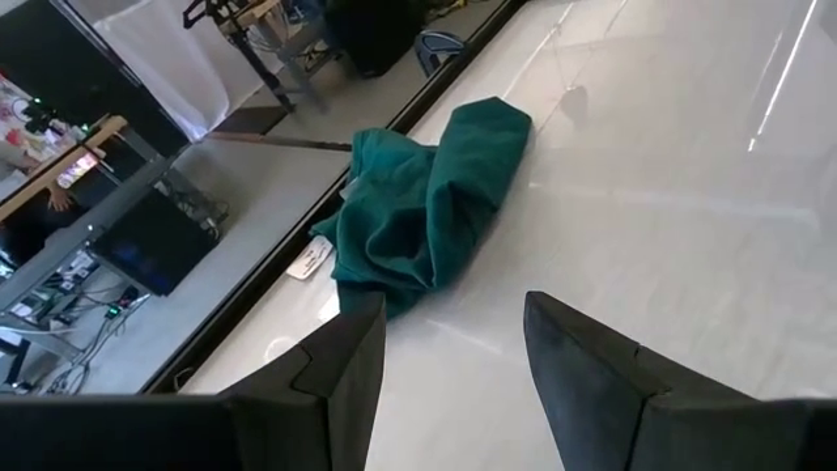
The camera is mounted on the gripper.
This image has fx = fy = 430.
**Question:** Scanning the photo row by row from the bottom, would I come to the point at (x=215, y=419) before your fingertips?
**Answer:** yes

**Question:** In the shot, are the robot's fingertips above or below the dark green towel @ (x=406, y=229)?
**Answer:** below

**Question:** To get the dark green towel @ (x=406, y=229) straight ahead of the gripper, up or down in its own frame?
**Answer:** down

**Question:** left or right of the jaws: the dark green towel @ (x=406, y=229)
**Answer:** left

